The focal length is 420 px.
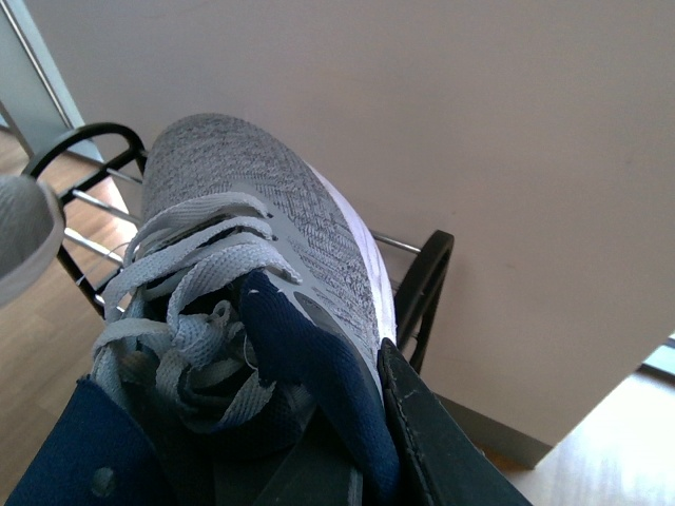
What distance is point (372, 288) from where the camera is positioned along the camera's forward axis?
0.12 m

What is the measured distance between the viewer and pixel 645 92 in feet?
1.11

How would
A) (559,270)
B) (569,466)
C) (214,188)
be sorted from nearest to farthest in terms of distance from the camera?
(214,188), (559,270), (569,466)

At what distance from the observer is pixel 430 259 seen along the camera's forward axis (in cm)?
38.1

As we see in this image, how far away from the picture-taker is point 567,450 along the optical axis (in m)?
0.86

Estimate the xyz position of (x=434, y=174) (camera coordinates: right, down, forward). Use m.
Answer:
(0.108, -0.094, 0.474)

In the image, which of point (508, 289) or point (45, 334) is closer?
point (508, 289)

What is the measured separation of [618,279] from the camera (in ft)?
1.48

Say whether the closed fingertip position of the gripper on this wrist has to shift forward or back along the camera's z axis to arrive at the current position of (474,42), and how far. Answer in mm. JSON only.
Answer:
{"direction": "forward", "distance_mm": 273}

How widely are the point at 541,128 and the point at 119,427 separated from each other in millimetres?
416

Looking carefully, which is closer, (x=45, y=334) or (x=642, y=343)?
(x=642, y=343)

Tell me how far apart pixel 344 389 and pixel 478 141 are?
411 millimetres

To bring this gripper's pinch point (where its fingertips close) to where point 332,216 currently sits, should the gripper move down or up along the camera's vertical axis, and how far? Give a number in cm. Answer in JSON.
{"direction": "up", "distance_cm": 3.6}

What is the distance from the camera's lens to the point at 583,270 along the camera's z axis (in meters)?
0.47

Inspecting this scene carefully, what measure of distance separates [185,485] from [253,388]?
0.087 ft

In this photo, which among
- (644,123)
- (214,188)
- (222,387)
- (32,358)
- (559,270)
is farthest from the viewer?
(32,358)

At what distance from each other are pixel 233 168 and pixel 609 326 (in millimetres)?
514

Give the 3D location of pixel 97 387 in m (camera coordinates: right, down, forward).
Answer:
(-0.055, 0.029, 0.095)

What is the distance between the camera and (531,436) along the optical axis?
0.73 meters

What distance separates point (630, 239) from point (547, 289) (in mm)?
108

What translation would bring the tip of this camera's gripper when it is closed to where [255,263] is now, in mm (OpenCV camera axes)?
(-26, -21, -8)

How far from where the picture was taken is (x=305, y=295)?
90 millimetres

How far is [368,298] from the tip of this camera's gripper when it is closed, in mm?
18

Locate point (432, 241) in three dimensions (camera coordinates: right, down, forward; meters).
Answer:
(0.091, -0.015, 0.402)

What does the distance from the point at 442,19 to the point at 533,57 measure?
0.284 feet

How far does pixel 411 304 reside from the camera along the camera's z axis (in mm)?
347

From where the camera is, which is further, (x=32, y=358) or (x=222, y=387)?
(x=32, y=358)
